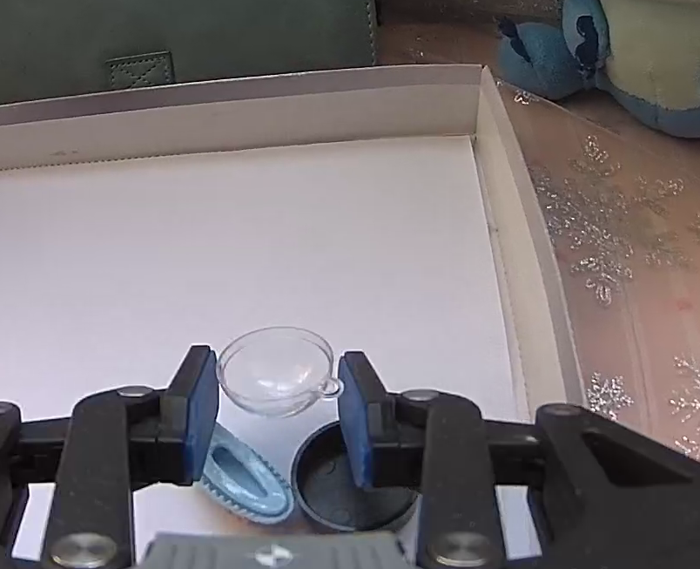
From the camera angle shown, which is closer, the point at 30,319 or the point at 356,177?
the point at 30,319

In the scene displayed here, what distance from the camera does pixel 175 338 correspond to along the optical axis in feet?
0.672

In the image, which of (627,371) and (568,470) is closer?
(568,470)

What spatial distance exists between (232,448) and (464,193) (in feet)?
0.411

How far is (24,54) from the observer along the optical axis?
0.861 ft

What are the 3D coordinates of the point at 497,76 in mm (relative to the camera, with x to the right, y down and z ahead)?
(68, -91, 276)

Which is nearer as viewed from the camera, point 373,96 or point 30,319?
point 30,319

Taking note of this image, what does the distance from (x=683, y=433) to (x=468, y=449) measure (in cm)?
12.6

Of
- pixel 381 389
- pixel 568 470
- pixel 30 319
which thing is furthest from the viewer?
pixel 30 319

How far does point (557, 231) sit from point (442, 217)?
42 mm

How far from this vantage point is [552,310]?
0.167 metres

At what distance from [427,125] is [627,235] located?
0.089 m

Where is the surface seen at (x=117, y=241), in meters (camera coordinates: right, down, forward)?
(-0.087, -0.015, 0.232)

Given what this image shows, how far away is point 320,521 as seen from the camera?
0.158m

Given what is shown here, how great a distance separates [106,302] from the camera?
215 millimetres

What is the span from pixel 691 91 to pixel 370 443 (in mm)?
199

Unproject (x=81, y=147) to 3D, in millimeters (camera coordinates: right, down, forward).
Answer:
(-114, -57, 256)

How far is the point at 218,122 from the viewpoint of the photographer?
24.8 cm

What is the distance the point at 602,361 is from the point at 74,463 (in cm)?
16.3

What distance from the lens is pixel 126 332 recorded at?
8.16 inches

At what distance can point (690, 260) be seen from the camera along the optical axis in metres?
0.212

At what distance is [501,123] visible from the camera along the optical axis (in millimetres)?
216

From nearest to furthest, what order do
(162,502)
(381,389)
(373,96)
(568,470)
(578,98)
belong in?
(568,470)
(381,389)
(162,502)
(373,96)
(578,98)
